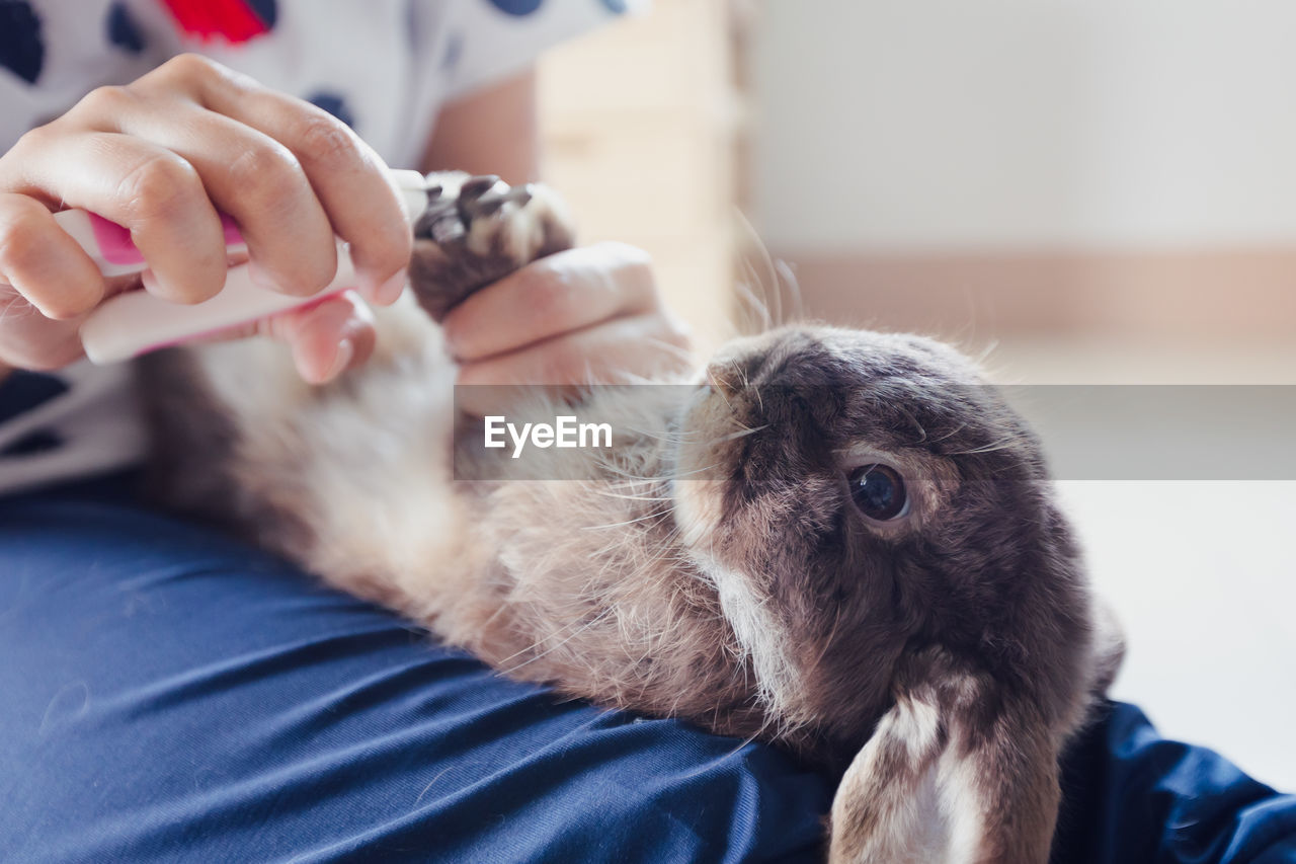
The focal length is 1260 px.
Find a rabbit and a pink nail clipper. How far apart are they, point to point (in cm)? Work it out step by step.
Rabbit: pixel (691, 540), depth ≈ 33.0 cm
Pink nail clipper: pixel (192, 320), depth ≈ 28.5 cm
Offset in the image plane ≈ 12.6 cm
Depth offset = 33.0 - 28.5 = 4.5 cm
Total distance = √(offset in the image plane² + depth offset²) = √(12.6² + 4.5²) = 13.4 cm
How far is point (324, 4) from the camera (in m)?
0.371
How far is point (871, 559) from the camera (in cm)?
30.3
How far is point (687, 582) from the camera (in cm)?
33.6
